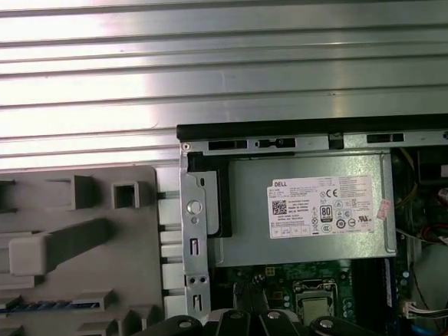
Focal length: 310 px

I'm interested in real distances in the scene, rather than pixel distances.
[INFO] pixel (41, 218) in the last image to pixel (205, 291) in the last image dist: 26.7 cm
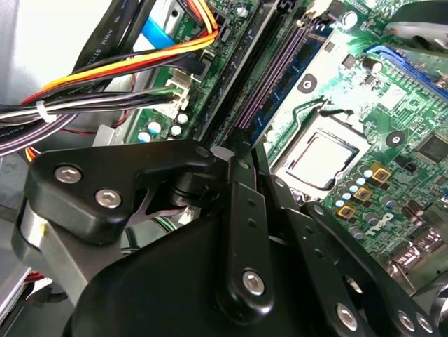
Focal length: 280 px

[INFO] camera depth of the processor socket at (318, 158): 18.4 cm
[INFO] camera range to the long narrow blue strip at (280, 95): 15.6 cm
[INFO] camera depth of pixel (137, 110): 17.9 cm
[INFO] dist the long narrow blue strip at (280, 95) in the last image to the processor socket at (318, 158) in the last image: 5.5 cm
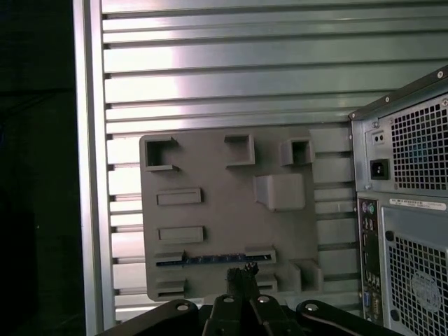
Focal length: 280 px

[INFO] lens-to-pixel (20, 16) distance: 119.3 cm
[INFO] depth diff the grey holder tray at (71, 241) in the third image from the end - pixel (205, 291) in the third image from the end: 7.7 cm
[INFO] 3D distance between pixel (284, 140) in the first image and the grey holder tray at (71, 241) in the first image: 21.4 cm
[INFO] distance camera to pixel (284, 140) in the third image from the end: 21.1 cm
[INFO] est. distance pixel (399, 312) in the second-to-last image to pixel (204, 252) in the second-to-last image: 6.1 cm
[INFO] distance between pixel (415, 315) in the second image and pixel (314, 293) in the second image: 4.0 cm
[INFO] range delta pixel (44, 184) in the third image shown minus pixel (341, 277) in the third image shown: 77.3 cm
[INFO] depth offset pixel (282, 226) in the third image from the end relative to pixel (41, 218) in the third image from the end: -15.0 cm
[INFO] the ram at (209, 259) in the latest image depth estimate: 33.5 cm
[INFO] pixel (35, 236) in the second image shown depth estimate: 7.4 cm
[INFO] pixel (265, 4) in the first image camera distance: 39.0 cm
